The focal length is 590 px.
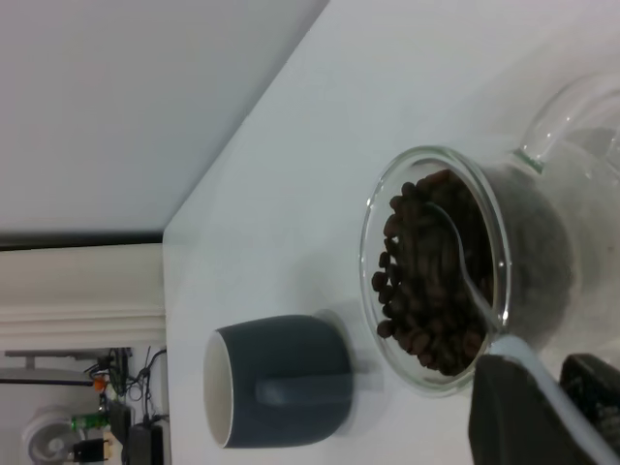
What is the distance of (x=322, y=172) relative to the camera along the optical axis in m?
0.448

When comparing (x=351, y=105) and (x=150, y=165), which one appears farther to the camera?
(x=150, y=165)

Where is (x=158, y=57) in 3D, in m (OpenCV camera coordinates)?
(-0.125, -0.154, 0.506)

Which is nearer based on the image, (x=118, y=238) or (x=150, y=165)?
(x=150, y=165)

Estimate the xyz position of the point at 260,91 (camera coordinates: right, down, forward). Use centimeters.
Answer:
(-4.3, -14.1, 56.9)

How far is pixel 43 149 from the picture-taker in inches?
26.02

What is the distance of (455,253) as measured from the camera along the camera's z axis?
0.670 feet

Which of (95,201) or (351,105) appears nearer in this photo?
(351,105)

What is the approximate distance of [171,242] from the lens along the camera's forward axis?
919 mm

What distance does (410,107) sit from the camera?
13.53 inches

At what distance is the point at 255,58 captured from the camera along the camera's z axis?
1.695ft

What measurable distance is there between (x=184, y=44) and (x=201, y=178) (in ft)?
0.949

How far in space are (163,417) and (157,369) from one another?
0.111 meters

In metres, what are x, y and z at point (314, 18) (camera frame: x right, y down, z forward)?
(0.007, -0.172, 0.464)

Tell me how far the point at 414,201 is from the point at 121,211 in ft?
2.373

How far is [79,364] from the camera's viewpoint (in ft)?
6.162

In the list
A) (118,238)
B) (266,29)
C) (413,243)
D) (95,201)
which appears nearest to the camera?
(413,243)

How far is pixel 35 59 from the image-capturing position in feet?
1.633

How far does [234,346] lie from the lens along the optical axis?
0.380 metres

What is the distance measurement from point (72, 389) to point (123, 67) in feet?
7.652

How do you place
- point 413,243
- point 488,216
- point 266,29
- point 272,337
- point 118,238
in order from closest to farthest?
point 488,216 < point 413,243 < point 272,337 < point 266,29 < point 118,238

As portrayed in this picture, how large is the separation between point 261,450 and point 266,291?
155 mm

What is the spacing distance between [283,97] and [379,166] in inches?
6.87
